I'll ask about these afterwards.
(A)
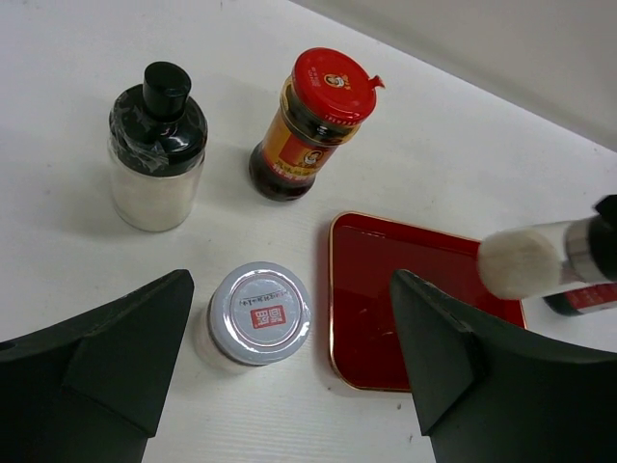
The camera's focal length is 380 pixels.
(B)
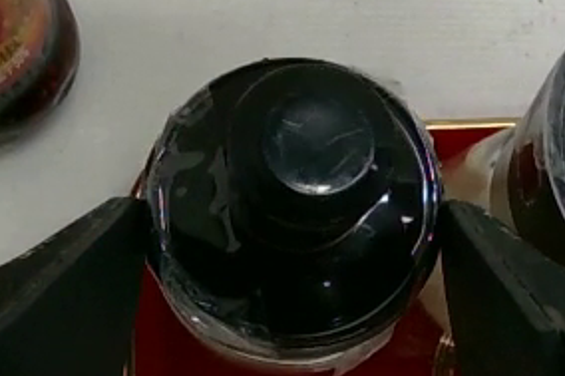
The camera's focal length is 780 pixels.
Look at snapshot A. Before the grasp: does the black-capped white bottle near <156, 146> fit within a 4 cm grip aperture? No
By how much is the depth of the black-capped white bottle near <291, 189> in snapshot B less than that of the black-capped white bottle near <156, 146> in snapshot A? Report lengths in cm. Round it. 11
